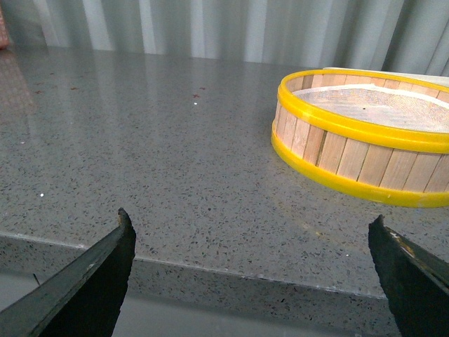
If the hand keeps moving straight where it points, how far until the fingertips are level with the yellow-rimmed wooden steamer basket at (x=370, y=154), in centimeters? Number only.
12.5
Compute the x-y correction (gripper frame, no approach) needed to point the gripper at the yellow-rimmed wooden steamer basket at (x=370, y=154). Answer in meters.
right: 0.109; down: 0.030
